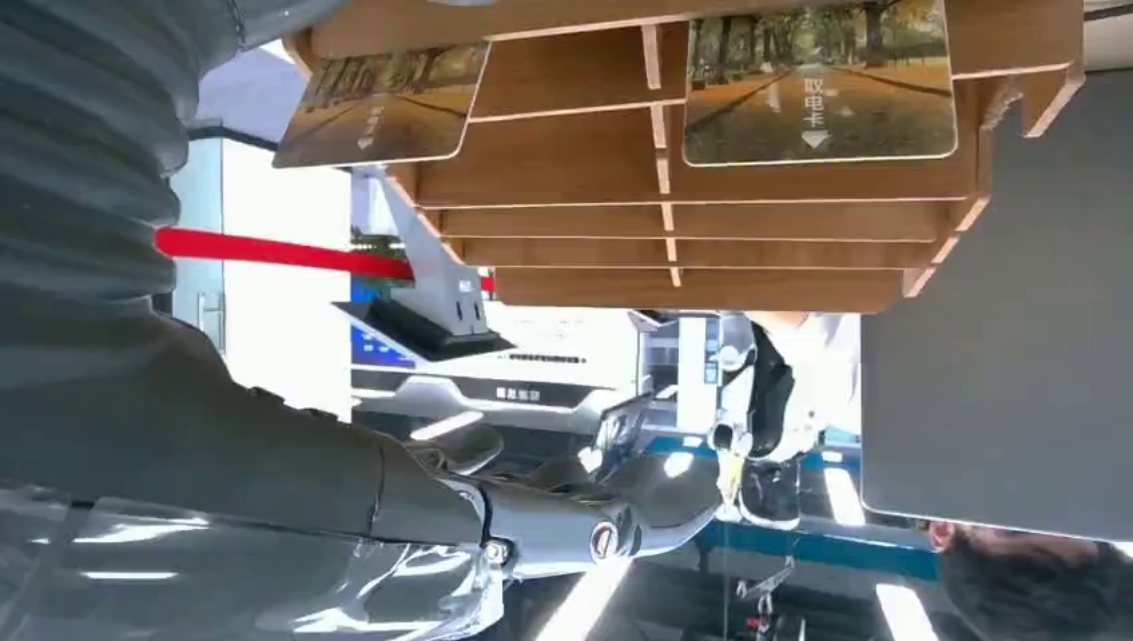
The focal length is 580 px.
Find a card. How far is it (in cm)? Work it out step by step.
Position in the image: (819, 83)
Edges: (689, 89), (951, 77)
Size in the image = √((951 − 689)² + (89 − 77)²) = 262 px
Real size ≈ 5.4 cm
Depth = focal length × real size ÷ size in the image = 580 × 5.4 ÷ 262 = 12.0 cm
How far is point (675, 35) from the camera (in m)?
0.161
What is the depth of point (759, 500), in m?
2.176
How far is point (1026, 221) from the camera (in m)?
0.306
